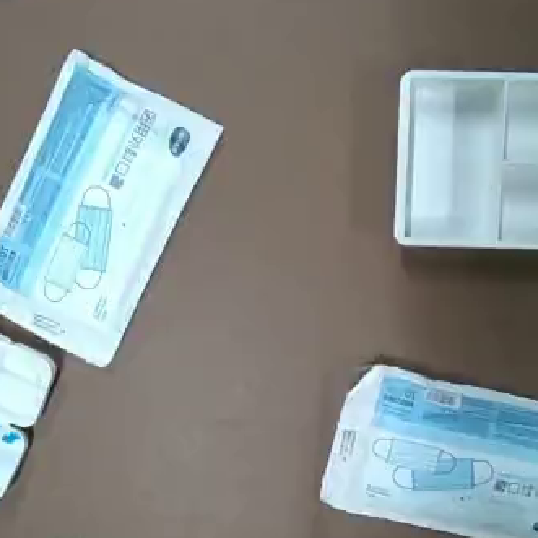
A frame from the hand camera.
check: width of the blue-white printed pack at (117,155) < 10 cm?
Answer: no
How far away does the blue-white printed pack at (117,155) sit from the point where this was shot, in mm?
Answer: 556 mm or so.
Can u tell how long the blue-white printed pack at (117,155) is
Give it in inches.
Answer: I'd guess 9.5 in.
